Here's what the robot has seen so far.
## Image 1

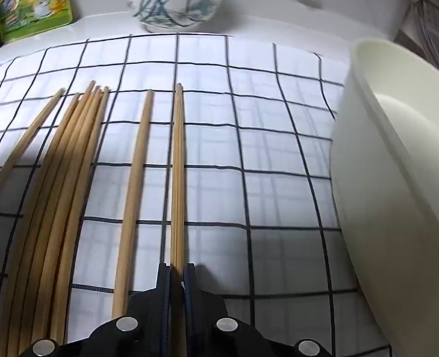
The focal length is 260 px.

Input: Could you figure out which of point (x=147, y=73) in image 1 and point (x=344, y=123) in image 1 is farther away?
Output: point (x=147, y=73) in image 1
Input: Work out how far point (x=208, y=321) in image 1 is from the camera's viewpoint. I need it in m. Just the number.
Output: 0.07
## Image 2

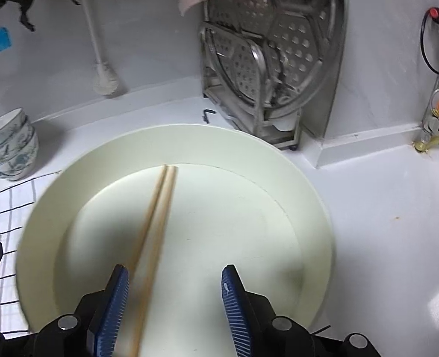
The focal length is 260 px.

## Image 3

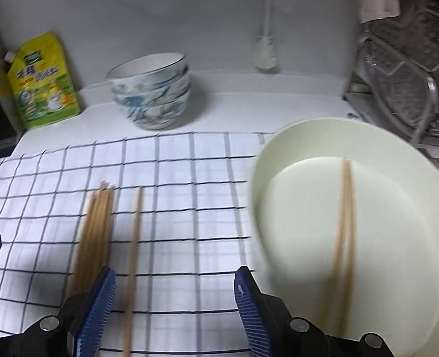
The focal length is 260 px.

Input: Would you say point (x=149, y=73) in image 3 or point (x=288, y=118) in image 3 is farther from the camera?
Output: point (x=288, y=118) in image 3
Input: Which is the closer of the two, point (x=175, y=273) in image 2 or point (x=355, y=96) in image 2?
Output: point (x=175, y=273) in image 2
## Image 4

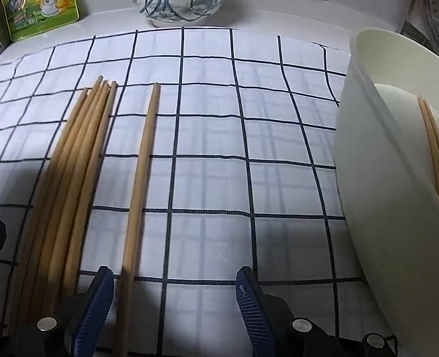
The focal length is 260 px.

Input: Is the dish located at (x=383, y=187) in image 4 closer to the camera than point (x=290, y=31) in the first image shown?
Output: yes
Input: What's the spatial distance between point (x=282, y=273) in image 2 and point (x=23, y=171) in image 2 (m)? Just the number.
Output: 0.42
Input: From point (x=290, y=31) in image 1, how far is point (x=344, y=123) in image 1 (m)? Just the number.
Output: 0.27
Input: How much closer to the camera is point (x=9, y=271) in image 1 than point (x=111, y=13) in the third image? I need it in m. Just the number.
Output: 0.25
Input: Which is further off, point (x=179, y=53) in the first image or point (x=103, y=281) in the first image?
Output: point (x=179, y=53) in the first image
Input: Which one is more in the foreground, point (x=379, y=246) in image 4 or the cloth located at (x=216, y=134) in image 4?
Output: point (x=379, y=246) in image 4
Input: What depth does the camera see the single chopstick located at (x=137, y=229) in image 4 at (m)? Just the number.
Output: 0.13
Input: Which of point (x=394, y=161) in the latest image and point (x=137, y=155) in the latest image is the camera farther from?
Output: point (x=137, y=155) in the latest image
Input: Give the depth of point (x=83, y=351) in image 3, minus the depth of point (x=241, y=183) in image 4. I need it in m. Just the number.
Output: -0.10
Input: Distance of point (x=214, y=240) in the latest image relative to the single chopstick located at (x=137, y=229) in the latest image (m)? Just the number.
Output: 0.04
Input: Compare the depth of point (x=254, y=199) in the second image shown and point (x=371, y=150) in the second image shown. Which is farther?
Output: point (x=371, y=150) in the second image shown
